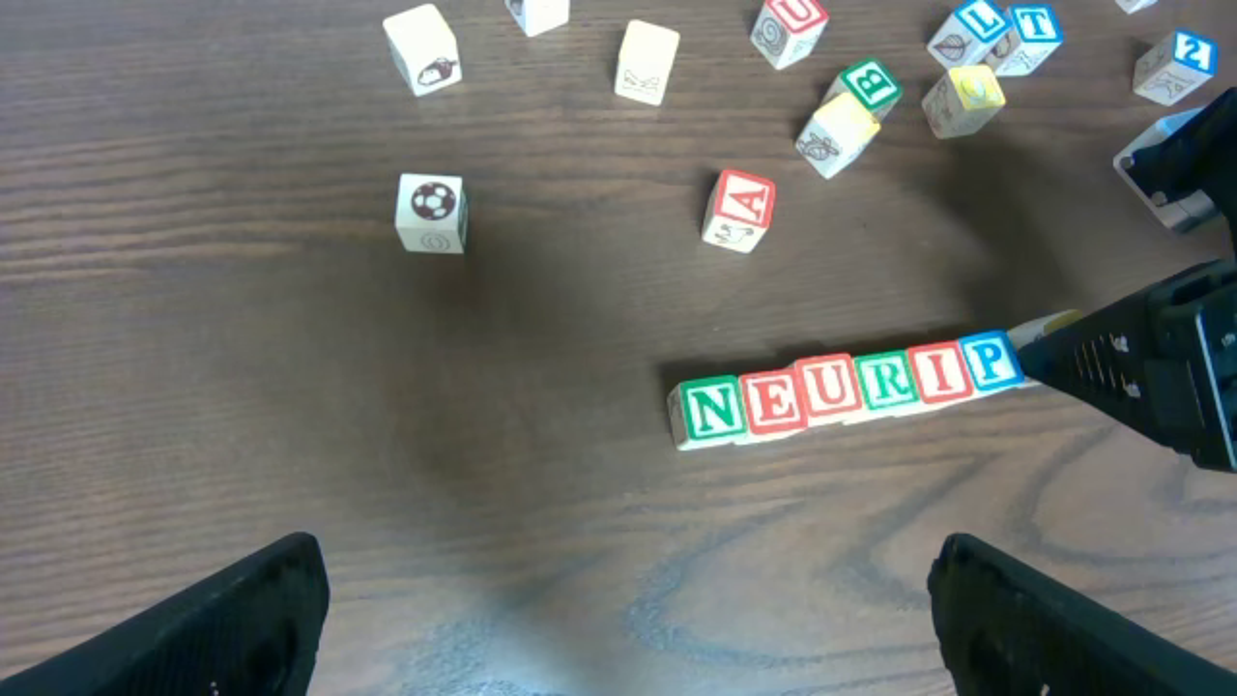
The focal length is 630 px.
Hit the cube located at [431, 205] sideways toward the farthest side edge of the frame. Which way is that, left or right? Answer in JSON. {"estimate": "right"}
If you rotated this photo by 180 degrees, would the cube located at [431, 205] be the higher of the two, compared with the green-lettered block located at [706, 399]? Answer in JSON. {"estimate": "no"}
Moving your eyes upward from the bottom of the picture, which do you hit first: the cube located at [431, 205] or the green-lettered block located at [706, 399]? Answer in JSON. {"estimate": "the green-lettered block"}
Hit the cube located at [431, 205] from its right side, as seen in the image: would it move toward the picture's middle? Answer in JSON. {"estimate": "no"}
